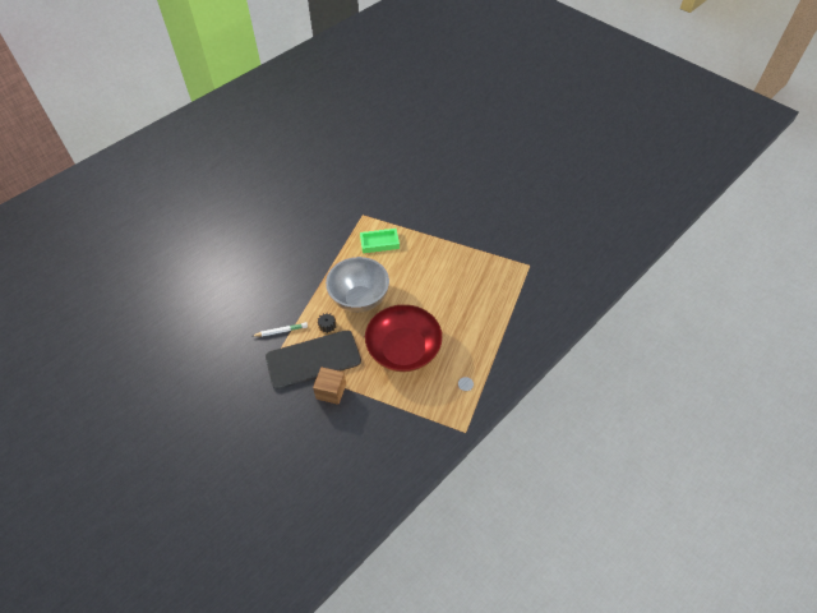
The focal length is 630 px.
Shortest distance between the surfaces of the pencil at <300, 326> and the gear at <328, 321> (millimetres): 18
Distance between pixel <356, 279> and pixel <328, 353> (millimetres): 162
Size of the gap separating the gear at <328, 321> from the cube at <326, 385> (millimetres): 90
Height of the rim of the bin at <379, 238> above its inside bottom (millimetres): 10
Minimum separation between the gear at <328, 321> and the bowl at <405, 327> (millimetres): 63
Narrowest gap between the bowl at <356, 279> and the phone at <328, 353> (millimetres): 32
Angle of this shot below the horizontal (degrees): 55
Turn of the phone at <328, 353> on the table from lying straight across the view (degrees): 19
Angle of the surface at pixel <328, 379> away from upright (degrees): 90
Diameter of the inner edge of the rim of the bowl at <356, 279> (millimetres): 103
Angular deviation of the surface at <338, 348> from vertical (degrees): 90
